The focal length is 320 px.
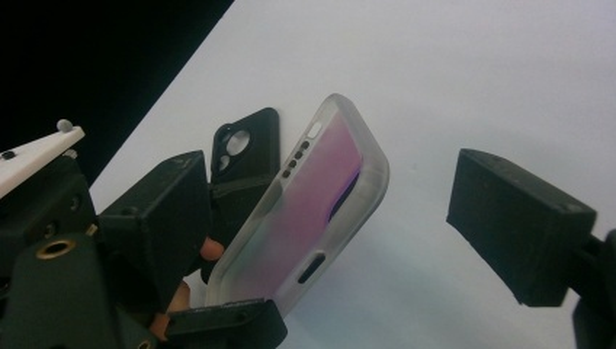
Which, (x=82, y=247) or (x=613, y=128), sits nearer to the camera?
(x=82, y=247)

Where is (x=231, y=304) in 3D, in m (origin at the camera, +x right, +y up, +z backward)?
(-0.027, -0.047, -0.114)

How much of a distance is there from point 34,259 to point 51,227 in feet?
0.317

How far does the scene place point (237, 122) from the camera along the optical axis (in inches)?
13.06

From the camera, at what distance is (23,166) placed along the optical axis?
4.97 inches

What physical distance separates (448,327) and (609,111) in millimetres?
153

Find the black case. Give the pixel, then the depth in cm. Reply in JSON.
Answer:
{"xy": [247, 149], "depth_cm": 30.2}

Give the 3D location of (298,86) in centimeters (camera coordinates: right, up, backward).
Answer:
(-0.9, 9.1, -32.7)

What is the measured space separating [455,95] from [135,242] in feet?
0.765

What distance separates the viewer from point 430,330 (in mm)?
173

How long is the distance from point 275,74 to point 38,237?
27.5cm

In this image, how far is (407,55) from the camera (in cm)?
27.4

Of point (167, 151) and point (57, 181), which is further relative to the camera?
point (167, 151)

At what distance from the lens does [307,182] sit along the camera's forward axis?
16.0 cm

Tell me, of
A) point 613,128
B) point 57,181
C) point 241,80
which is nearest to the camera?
point 57,181

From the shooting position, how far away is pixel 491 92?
8.65 inches

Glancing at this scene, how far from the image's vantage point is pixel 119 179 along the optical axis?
1.381 ft

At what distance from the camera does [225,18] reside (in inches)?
19.31
